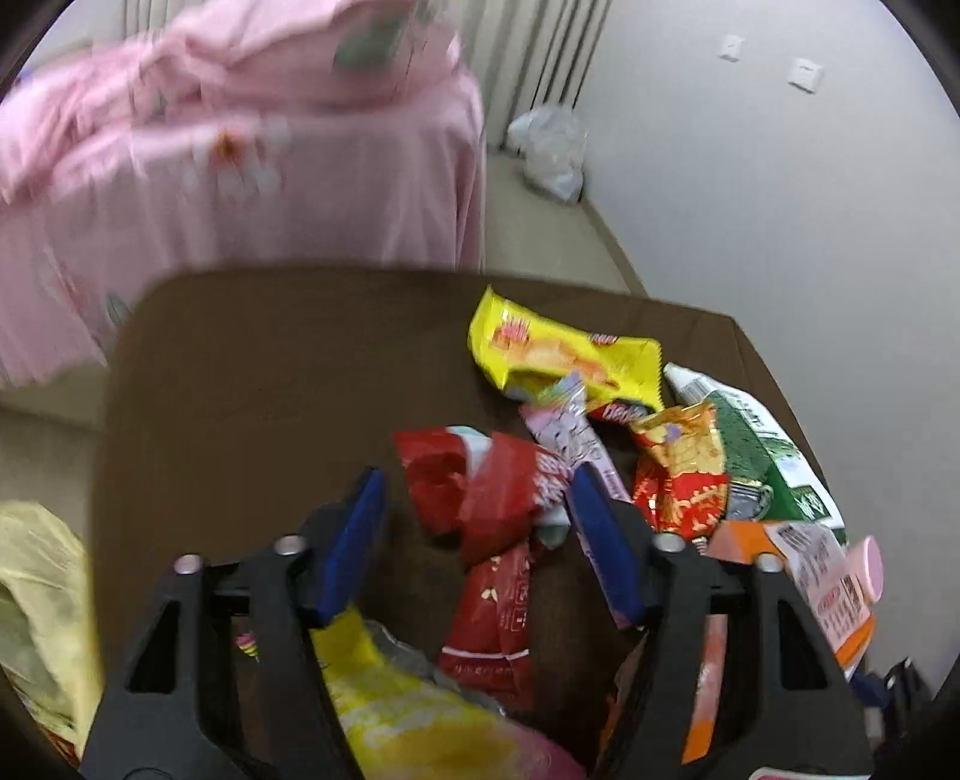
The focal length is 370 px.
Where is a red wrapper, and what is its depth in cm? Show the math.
Location: (521, 477)
Edges: (467, 487), (532, 520)
Size in pixels = √((532 − 467)² + (520 − 487)²) = 73 px
Physical size ≈ 2.4 cm
Distance from the camera = focal length × physical size ÷ size in pixels = 370 × 2.4 ÷ 73 = 12.2 cm
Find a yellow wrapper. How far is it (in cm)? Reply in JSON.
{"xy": [521, 350], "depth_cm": 17.9}
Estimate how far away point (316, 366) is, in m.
0.161
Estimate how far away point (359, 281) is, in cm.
20.2
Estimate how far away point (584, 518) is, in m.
0.097
